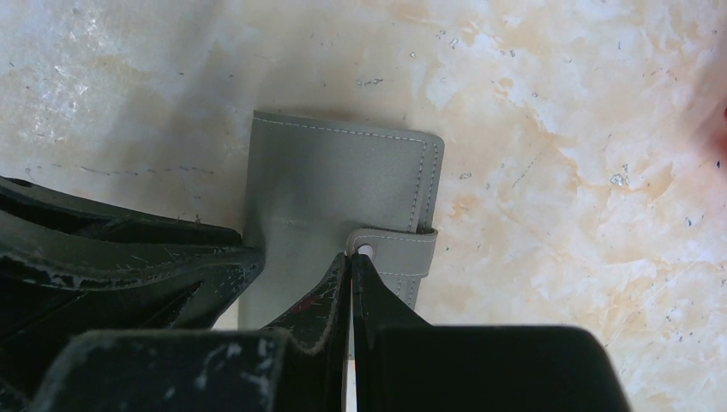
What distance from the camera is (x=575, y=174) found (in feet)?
0.613

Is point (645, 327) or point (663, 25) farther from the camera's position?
point (645, 327)

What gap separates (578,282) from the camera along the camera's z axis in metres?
0.204

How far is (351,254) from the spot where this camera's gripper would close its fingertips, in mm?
4

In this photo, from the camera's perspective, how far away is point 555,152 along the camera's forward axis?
182 mm

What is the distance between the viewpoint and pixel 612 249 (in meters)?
0.203

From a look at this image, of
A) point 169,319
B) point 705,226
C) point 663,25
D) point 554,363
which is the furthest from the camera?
point 705,226

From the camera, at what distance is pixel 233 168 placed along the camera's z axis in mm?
155

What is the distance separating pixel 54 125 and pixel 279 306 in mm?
113

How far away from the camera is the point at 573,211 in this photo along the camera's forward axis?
0.192 metres

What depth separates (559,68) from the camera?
0.171 metres

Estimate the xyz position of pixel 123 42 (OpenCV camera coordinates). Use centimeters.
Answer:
(-9.0, -6.2, 13.7)

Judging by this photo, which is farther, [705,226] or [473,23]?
[705,226]

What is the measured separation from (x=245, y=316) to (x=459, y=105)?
0.137m

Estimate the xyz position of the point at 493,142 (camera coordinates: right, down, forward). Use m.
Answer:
(0.061, -0.031, 0.174)

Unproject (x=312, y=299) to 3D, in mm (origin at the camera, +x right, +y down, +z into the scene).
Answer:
(-13, 23, 95)

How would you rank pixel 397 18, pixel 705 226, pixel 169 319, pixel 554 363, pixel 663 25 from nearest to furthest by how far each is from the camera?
pixel 554 363 < pixel 169 319 < pixel 397 18 < pixel 663 25 < pixel 705 226

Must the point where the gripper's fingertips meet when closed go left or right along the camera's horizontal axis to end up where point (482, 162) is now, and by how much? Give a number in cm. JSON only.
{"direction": "right", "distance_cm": 6.0}

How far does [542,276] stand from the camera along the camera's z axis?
0.650 ft

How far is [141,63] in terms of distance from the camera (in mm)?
139

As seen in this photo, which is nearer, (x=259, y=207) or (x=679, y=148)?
(x=259, y=207)

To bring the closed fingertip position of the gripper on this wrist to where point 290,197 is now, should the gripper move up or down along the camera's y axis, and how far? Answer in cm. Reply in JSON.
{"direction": "up", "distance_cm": 2.5}

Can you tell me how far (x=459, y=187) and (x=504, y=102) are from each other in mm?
44

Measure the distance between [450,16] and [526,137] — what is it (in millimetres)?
66

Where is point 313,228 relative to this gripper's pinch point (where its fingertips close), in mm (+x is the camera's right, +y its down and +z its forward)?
(-17, -12, 8)

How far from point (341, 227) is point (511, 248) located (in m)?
0.092

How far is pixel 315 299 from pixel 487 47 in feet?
0.439
